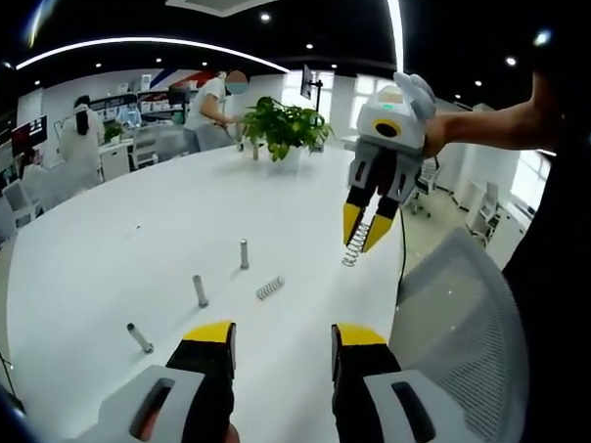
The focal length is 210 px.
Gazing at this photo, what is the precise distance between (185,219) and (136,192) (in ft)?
1.131

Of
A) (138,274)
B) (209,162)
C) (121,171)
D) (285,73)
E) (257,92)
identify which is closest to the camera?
(138,274)

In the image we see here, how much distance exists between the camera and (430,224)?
2575 millimetres

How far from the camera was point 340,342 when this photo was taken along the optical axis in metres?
0.082

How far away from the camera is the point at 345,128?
529.4cm

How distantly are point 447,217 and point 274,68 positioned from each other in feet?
20.284

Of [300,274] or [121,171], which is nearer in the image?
[300,274]

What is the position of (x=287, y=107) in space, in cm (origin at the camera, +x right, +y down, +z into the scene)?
(-3.1, -48.0, 77.3)

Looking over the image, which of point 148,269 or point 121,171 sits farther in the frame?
point 121,171

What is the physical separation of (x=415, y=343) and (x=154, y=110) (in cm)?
623.1

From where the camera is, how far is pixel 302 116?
74.7 cm

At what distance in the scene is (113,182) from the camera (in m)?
0.676

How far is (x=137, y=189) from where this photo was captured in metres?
0.621

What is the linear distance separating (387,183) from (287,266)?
235 mm

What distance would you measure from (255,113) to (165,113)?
5403 mm

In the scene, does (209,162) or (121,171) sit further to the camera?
(121,171)

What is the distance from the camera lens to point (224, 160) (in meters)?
1.019

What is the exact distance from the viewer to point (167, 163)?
0.931 metres

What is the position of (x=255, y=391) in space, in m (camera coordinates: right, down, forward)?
(-0.043, 0.192, 0.173)

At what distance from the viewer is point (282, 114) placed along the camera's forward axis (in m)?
0.750

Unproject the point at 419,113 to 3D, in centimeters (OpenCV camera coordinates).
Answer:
(12.1, -10.6, 15.5)

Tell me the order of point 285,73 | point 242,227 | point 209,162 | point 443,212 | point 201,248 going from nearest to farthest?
point 201,248
point 242,227
point 209,162
point 443,212
point 285,73

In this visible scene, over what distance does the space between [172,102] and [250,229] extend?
162.83 inches
